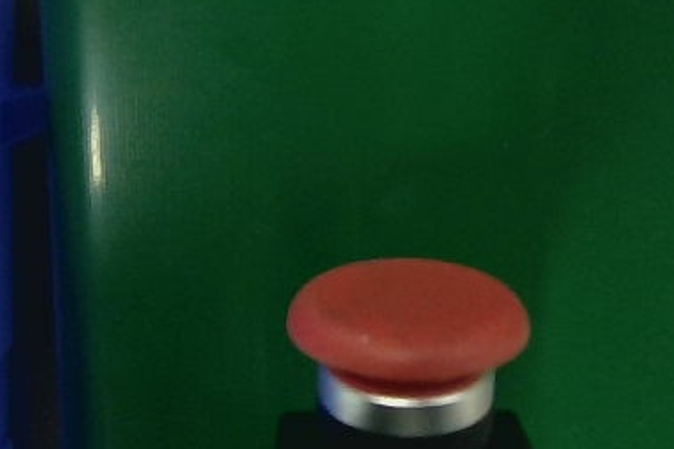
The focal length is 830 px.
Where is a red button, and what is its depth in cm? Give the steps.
Pixel: (395, 326)
Edge pixels: (288, 328), (528, 328)
Size in the image = 528 - 288 = 240 px
Actual size ≈ 4.0 cm
Depth = focal length · actual size / size in the image = 830 · 4.0 / 240 = 13.8 cm
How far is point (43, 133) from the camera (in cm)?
20.8
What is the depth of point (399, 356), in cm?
12.9
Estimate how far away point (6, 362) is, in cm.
23.3
